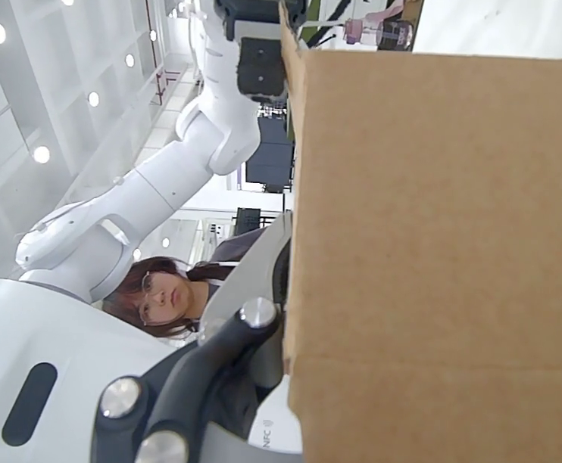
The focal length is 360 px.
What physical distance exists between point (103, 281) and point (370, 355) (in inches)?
22.10

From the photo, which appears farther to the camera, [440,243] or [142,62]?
[142,62]

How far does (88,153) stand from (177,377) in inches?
253.53

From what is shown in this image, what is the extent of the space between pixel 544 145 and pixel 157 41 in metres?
7.944

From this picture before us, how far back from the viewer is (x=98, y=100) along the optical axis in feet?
19.127

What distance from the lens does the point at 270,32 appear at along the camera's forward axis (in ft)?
0.580

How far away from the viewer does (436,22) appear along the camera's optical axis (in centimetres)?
50.1

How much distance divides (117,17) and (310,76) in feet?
23.660

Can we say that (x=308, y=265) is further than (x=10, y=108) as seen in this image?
No

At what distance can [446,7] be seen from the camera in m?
0.467

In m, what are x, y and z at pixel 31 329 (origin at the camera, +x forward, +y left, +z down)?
(0.360, 0.238, 0.093)

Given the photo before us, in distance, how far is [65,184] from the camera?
532.9 cm

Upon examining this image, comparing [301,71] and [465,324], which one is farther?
[301,71]

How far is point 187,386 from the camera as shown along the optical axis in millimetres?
70

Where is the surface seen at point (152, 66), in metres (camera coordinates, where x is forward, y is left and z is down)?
(6.838, 2.469, -3.137)

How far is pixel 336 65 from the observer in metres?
0.090

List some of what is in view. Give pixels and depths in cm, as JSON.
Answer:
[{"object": "carton", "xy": [492, 312], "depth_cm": 5.9}]

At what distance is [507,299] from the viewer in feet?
0.197
